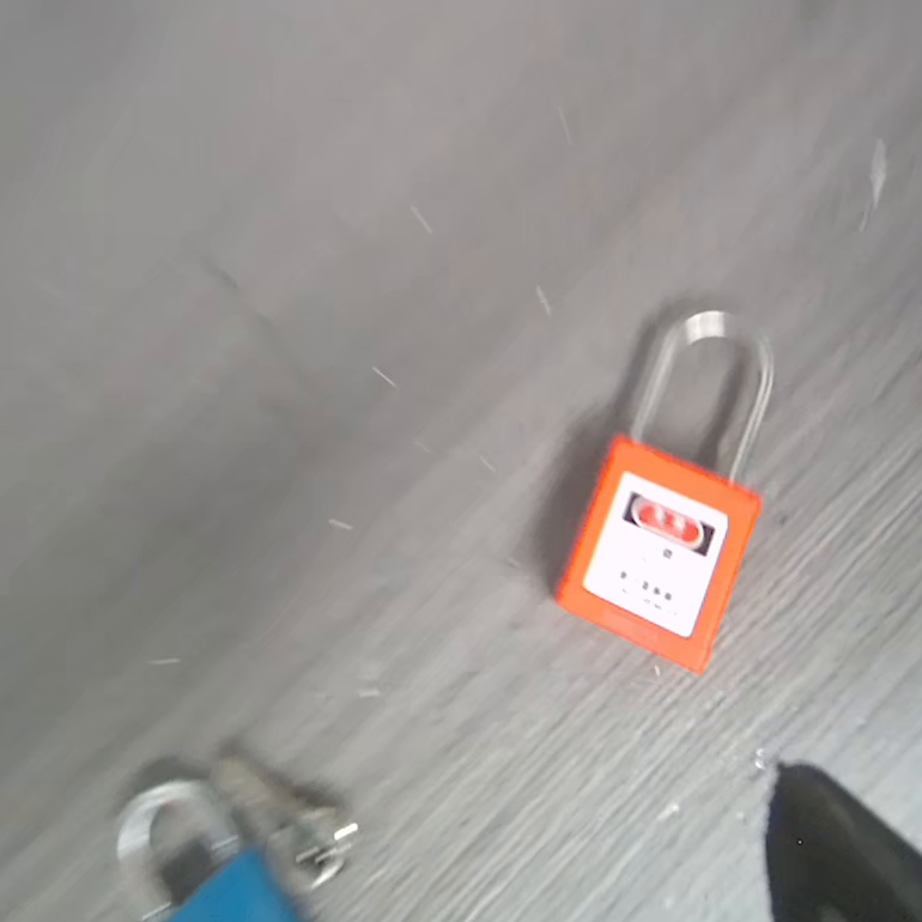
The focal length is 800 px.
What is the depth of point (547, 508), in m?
0.24
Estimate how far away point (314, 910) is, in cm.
22.5
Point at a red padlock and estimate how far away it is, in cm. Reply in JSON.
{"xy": [665, 535], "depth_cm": 21.0}
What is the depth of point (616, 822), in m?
0.22
